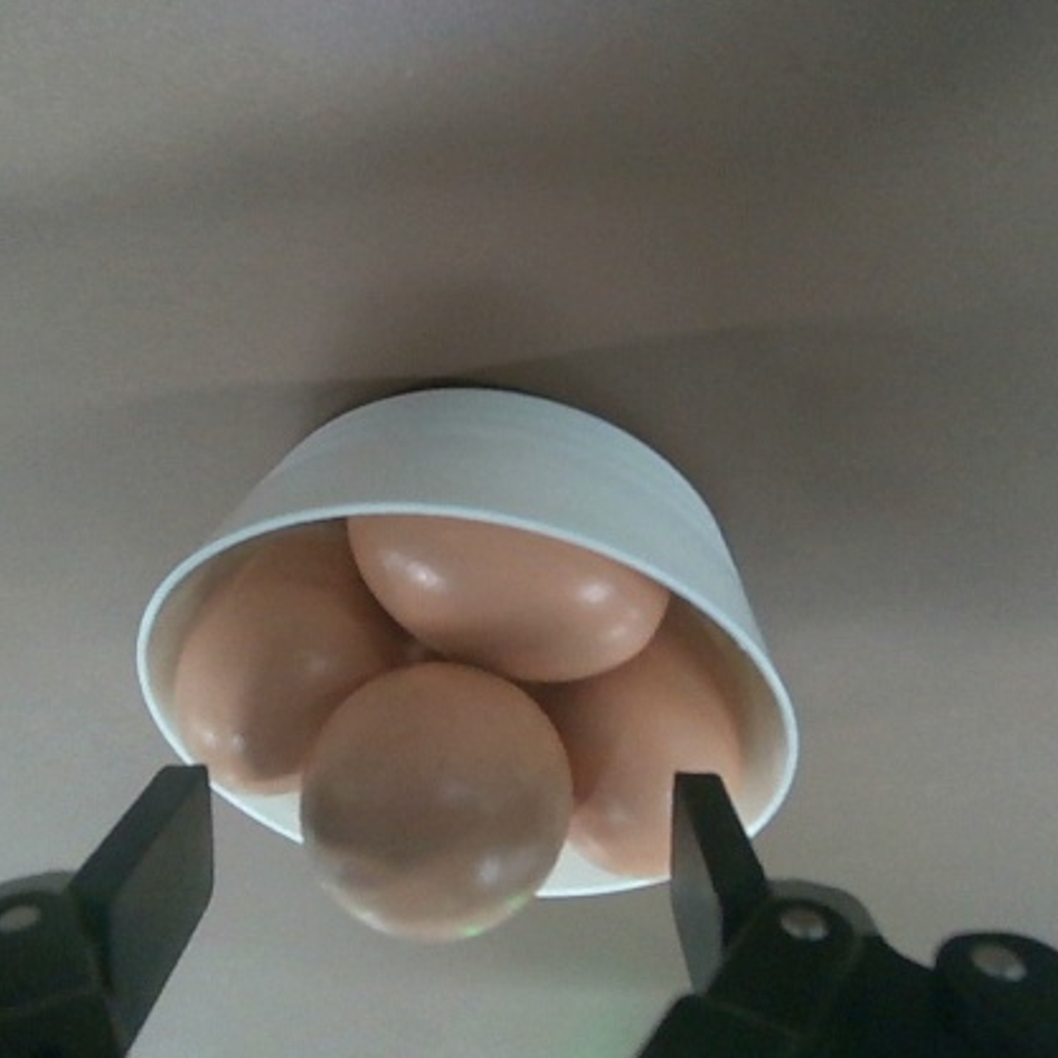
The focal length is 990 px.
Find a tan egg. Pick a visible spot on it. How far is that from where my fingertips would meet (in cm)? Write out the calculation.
Where the fingertips would meet: pixel (449, 810), depth: about 16.4 cm
Tan egg: pixel (534, 607), depth: about 15.5 cm
Forward = object depth - fingertip depth = 15.5 - 16.4 = -0.9 cm
Right of the fingertips: about 1.4 cm
Down from the fingertips: about -3.5 cm
Distance = sqrt(forward^2 + right^2 + down^2) = sqrt((-0.9)^2 + 1.4^2 + (-3.5)^2) = 3.9 cm
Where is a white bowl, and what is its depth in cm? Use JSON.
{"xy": [483, 455], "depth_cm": 15.3}
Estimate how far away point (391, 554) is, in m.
0.160
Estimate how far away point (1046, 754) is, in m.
0.237
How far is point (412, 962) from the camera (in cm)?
36.8
